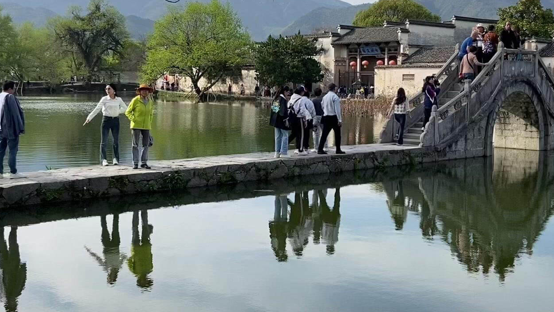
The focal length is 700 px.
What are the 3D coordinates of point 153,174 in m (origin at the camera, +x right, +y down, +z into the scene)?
(-2.40, 0.36, 13.69)

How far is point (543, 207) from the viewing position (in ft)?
45.1

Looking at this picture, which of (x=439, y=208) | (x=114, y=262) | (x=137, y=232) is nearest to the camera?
(x=114, y=262)

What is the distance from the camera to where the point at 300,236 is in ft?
36.3

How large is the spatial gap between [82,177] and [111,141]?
11609 mm

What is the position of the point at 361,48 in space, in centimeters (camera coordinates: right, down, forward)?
(704, -896, 5829)

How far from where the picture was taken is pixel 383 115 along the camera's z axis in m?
38.6

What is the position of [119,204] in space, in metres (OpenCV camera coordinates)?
(-2.84, 0.88, 12.75)

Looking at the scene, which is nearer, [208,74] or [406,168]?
[406,168]

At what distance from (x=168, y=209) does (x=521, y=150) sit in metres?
13.9

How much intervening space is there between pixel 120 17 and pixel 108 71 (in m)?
6.14

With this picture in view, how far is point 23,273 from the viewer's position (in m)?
8.75

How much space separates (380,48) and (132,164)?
44391 mm

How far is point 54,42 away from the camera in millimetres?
75454

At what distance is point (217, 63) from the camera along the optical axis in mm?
58218

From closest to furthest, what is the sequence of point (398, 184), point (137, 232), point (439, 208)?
point (137, 232), point (439, 208), point (398, 184)

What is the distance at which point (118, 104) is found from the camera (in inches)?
547

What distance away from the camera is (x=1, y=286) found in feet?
27.0

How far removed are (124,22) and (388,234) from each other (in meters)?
72.0

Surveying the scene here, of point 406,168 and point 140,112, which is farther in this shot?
point 406,168

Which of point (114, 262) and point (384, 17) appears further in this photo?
point (384, 17)

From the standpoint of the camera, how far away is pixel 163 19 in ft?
198

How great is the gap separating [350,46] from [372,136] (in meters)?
32.6
